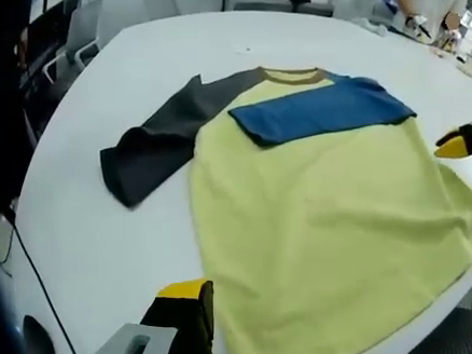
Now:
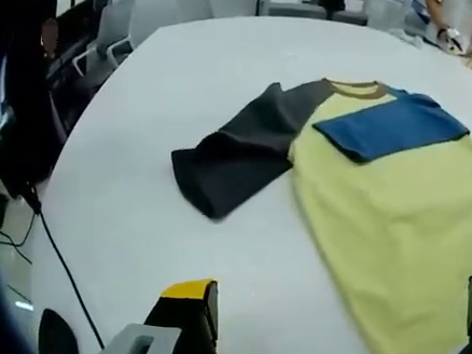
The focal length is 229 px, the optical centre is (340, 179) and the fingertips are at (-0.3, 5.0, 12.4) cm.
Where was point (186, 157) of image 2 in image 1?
[111, 154]
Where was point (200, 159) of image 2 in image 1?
[122, 153]
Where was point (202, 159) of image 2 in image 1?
[124, 153]
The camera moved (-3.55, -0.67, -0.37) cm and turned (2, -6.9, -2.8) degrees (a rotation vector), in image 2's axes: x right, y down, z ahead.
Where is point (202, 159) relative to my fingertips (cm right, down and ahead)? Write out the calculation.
Same point in image 1: (124, 153)
Lens distortion: too large to triangulate
Estimated depth ≈ 20.8 cm
Right of the camera ≈ -14.5 cm
Down from the camera ≈ -2.1 cm
From the fingertips = (right, down, depth) − fingertips = (-14.5, -2.1, 20.8) − (-0.3, 5.0, 12.4) = (-14.2, -7.1, 8.4) cm
Between the fingers? no
